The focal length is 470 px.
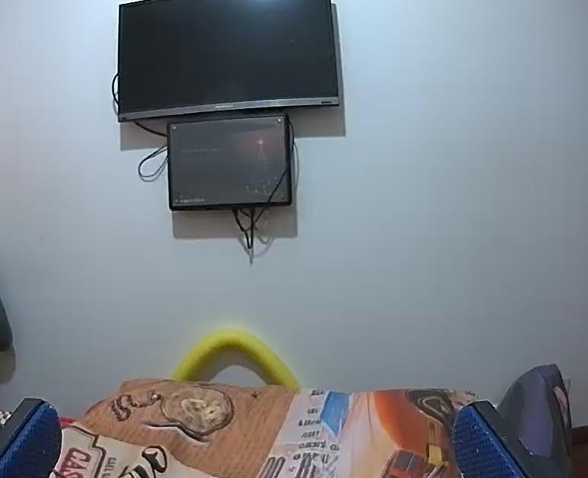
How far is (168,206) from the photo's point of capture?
1543mm

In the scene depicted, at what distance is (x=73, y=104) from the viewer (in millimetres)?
1527

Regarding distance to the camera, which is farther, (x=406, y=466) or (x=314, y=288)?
(x=314, y=288)

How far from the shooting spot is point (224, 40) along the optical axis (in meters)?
1.428

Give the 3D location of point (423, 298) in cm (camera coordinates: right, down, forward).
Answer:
(43.5, 19.3, 153.2)

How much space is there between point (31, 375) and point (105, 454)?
123.1 centimetres

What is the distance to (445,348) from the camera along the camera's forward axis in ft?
5.057

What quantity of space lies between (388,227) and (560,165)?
0.695 m

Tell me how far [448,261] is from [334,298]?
0.403 meters

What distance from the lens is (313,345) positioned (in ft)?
5.106

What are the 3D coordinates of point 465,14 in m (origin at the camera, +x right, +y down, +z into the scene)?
(0.619, -0.800, 1.463)

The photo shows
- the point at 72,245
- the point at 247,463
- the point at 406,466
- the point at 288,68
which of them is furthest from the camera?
the point at 72,245

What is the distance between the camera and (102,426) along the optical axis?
0.692 m

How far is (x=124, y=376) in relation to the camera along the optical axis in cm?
157.9

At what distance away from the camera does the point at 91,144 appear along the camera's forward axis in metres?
1.534

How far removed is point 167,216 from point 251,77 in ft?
1.767

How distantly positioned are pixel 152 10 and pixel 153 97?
1.066 ft

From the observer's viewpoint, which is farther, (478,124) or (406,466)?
(478,124)

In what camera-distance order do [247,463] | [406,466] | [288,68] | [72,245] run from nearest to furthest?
[406,466] → [247,463] → [288,68] → [72,245]

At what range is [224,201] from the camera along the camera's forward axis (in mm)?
1455

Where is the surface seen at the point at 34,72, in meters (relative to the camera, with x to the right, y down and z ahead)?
(-0.969, -0.657, 1.522)

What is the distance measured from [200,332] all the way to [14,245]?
31.33 inches
